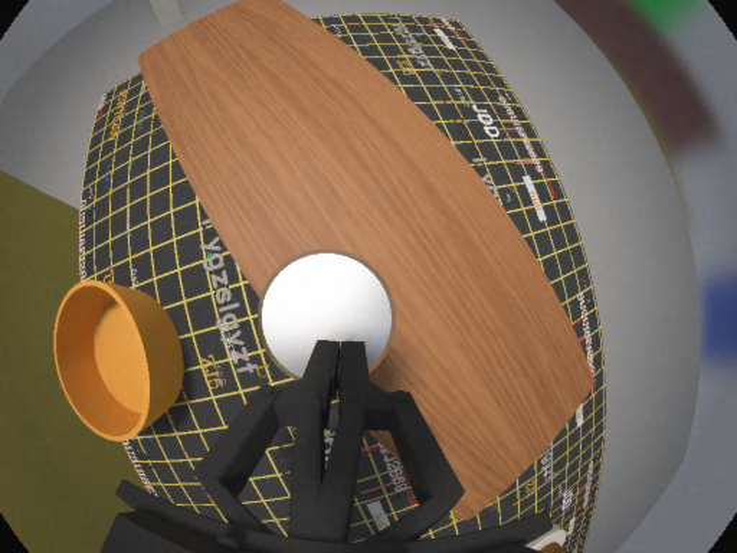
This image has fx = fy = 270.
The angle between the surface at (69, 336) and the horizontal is 87°.
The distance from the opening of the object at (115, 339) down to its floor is 4.7 centimeters.
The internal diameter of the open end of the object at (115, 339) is 10.7 centimeters.
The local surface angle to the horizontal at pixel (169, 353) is 86°.
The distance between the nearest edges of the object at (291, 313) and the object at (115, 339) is 7.4 centimeters.
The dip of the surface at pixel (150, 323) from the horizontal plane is 87°.
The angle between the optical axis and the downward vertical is 11°.
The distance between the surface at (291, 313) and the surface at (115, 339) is 17.2 centimeters.
